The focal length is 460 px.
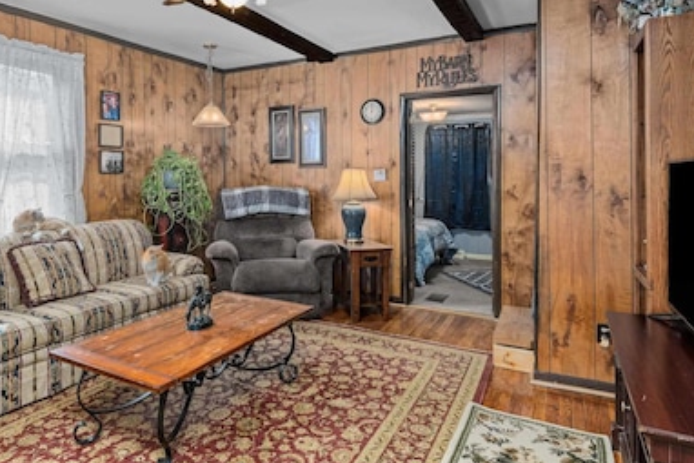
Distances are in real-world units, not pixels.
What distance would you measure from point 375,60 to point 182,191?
7.65 feet

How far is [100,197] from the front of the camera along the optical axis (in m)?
3.88

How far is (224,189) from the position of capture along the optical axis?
16.1 feet

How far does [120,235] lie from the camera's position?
360 cm

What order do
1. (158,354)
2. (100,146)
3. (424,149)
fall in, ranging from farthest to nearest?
(424,149) > (100,146) > (158,354)

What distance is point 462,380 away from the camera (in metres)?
3.12

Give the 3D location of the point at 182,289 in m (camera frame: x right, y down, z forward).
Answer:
(-1.31, 0.45, 3.54)

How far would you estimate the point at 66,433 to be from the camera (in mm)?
2261

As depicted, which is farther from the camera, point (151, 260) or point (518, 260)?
point (518, 260)

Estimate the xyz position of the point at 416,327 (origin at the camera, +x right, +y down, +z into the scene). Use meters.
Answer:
(0.54, 0.78, 4.10)

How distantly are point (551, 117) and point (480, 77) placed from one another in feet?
4.75

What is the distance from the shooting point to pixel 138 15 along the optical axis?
3285 millimetres

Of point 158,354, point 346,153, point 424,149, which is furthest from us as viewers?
point 424,149

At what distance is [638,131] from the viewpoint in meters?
2.59

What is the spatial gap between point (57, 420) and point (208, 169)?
3.29 meters

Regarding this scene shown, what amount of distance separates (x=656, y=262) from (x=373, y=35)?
2889 mm

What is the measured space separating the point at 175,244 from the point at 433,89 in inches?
113

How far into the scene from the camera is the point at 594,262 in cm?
299

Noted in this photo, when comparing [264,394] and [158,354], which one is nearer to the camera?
[158,354]

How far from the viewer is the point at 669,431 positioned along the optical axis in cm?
141

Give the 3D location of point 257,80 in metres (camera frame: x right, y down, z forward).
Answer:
(-1.06, -1.76, 5.10)

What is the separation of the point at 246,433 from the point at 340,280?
2337 millimetres
